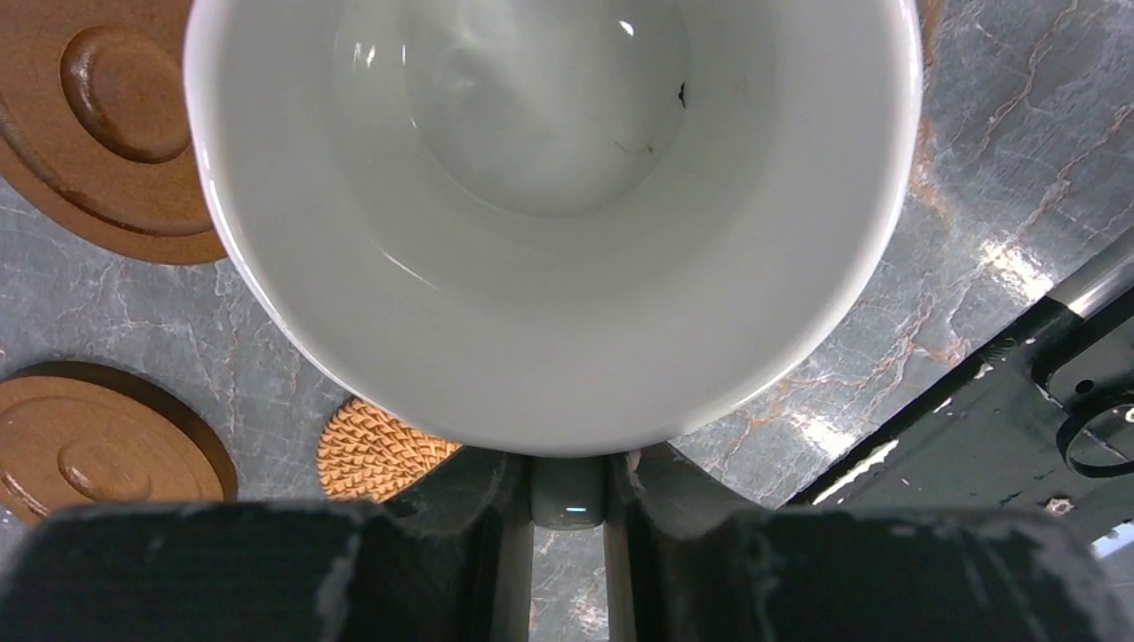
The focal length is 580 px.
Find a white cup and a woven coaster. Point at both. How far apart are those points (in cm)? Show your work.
White cup: pixel (550, 268), depth ≈ 12.7 cm
Woven coaster: pixel (376, 454), depth ≈ 24.8 cm
Difference in the image plane ≈ 10.5 cm
Depth difference = 24.8 - 12.7 = 12.1 cm
Distance = sqrt(difference in the image plane^2 + depth difference^2) = sqrt(10.5^2 + 12.1^2) = 16.0 cm
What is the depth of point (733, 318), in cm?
9.5
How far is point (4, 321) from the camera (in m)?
0.23
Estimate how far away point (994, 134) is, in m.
0.18
